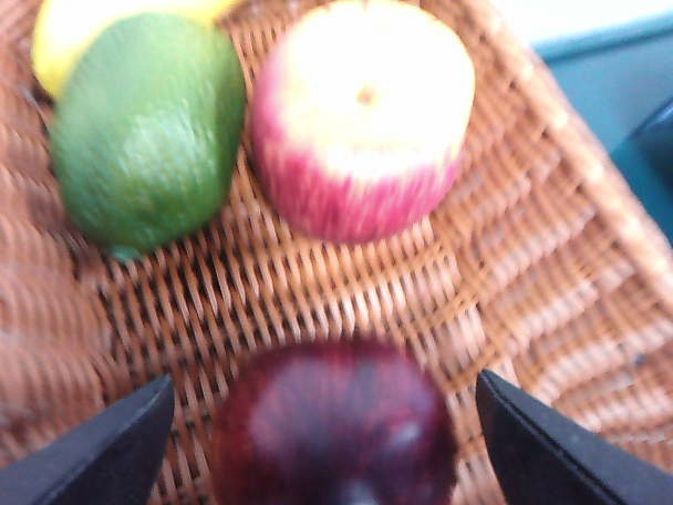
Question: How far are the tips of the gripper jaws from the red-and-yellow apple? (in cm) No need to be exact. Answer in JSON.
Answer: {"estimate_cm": 7}

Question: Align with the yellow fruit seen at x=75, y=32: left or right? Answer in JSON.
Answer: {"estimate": "left"}

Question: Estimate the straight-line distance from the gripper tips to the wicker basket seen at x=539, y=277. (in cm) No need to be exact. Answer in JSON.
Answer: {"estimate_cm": 9}

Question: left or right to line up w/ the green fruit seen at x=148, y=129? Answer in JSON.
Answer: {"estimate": "left"}

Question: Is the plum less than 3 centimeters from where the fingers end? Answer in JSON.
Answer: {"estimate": true}

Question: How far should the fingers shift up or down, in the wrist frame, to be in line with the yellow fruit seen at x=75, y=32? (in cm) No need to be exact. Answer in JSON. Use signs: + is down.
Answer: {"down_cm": -9}

